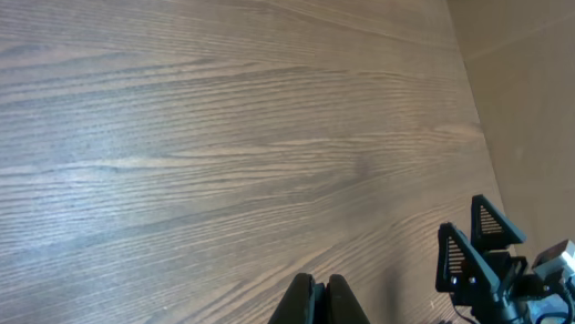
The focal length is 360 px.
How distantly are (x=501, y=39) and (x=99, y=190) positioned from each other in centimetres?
97.2

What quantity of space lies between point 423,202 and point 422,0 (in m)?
0.530

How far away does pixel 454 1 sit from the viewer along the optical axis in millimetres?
971

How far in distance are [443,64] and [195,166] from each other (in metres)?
0.719

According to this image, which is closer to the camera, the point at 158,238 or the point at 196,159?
the point at 158,238

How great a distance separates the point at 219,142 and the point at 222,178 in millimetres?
45

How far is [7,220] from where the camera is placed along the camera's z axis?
0.325 m

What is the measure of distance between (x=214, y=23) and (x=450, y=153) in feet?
1.941

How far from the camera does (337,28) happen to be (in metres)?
0.653

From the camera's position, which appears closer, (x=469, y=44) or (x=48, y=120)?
(x=48, y=120)

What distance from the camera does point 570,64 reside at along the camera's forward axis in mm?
791

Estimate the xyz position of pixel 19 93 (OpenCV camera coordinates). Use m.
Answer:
(-0.247, -0.063, 0.351)

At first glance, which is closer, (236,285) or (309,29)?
(236,285)

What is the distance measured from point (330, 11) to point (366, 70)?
0.411 ft

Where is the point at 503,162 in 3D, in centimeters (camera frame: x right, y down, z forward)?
(57.8, 0.1, 91.7)

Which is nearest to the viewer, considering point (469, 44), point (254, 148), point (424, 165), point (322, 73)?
point (254, 148)

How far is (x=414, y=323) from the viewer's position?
0.608m

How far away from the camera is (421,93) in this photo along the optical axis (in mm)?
787

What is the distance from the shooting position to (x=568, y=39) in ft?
2.582

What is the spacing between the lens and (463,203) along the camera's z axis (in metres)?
0.798

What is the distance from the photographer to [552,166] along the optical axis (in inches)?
32.87

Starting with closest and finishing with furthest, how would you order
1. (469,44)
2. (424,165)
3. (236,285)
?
1. (236,285)
2. (424,165)
3. (469,44)

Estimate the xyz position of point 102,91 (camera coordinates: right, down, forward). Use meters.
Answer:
(-0.194, -0.074, 0.394)
